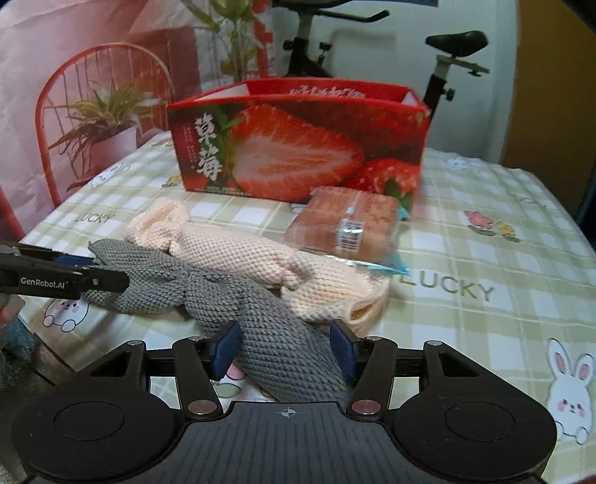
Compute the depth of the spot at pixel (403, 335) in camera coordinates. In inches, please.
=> Around 7.2 in.
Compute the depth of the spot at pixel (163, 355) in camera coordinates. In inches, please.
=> Around 3.6 in.
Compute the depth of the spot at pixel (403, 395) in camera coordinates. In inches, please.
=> Around 5.7 in.
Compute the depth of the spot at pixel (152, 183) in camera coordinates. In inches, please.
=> Around 16.2 in.
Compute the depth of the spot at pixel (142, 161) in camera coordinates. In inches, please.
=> Around 19.7 in.
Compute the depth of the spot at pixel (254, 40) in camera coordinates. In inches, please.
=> Around 30.7 in.
